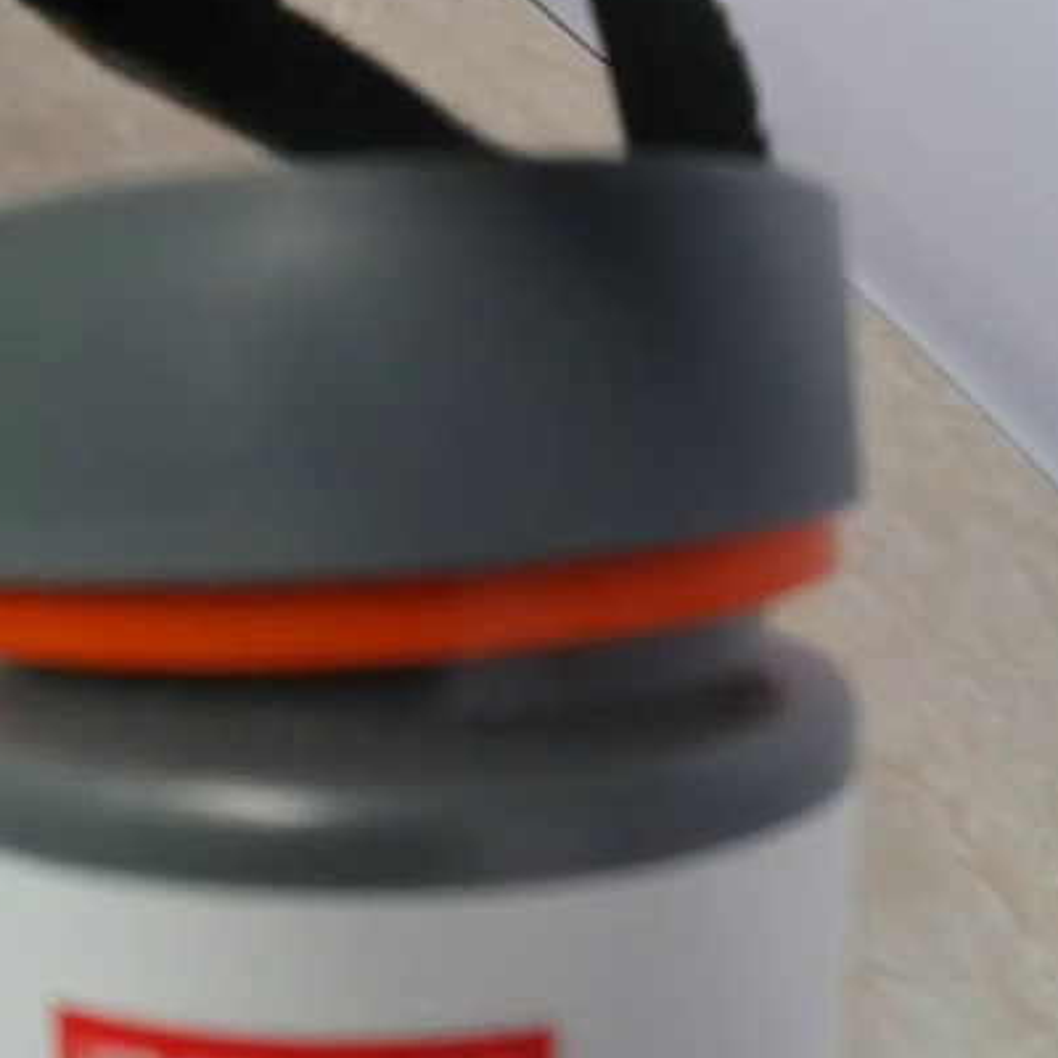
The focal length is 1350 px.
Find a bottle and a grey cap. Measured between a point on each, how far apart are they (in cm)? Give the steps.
Bottle: pixel (382, 781), depth ≈ 4.9 cm
Grey cap: pixel (398, 366), depth ≈ 4.6 cm
Offset across the image ≈ 1.5 cm
Depth offset = 4.9 - 4.6 = 0.3 cm
Distance = sqrt(offset across the image^2 + depth offset^2) = sqrt(1.5^2 + 0.3^2) = 1.5 cm
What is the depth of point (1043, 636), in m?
0.500
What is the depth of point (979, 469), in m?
0.564
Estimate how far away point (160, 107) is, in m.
0.563
